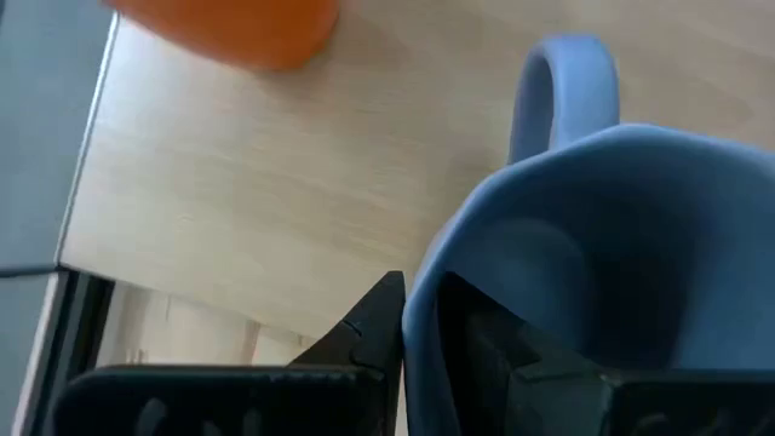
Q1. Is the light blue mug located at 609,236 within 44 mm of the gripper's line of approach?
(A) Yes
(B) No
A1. (B) No

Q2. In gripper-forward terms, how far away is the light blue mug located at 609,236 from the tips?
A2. 1.3 cm

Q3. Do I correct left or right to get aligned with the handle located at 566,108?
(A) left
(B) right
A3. (B) right

